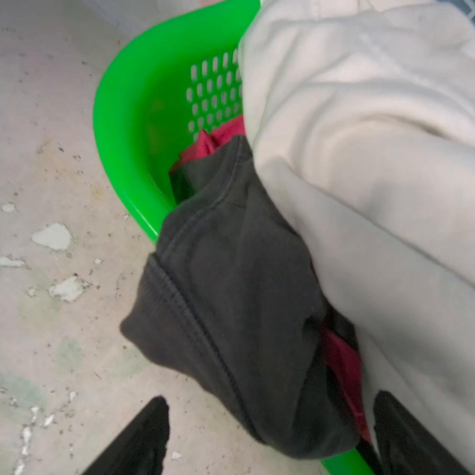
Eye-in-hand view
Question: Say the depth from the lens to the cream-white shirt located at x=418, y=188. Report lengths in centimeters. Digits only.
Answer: 10.0

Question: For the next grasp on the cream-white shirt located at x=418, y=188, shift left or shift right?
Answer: right

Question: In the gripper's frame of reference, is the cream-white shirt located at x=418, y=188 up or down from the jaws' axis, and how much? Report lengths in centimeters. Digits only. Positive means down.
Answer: -6.2

